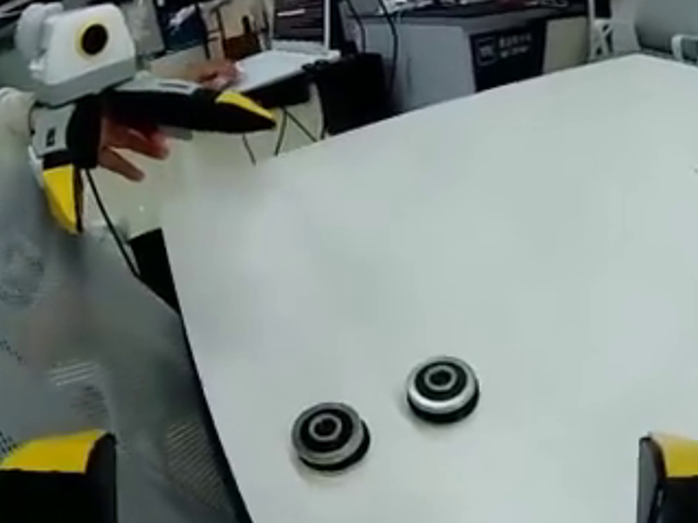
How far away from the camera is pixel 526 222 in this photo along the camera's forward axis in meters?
0.423

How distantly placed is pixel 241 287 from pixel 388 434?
211mm

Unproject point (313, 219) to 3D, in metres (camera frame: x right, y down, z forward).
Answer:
(-0.038, -0.045, 0.501)

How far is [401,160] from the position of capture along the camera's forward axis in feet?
1.950

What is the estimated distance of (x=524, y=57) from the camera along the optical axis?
2077mm

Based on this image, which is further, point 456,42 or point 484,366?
point 456,42

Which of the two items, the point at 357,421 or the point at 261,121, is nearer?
the point at 357,421

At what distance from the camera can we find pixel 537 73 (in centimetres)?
215.9

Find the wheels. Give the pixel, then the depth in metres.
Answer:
(331,438), 0.247 metres

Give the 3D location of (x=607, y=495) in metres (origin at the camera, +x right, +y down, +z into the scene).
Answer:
(0.133, 0.126, 0.195)

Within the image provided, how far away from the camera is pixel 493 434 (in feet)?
0.813

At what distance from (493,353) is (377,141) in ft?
1.457

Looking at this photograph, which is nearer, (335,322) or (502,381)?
(502,381)

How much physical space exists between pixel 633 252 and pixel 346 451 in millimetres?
291

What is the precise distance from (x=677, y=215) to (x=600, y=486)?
0.310 meters

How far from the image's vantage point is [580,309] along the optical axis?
1.029ft

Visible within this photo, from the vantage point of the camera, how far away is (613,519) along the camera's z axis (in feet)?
0.600

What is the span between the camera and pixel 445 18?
1983mm
